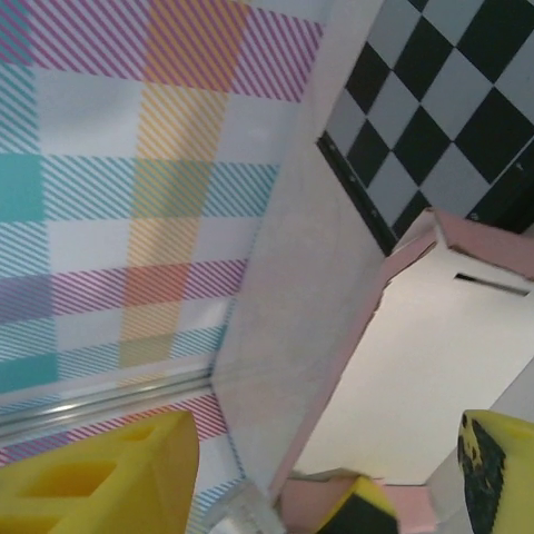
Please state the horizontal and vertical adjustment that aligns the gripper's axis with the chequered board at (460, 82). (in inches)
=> 3.2 inches right and 2.2 inches up
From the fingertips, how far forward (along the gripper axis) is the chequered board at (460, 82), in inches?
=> 8.6 inches
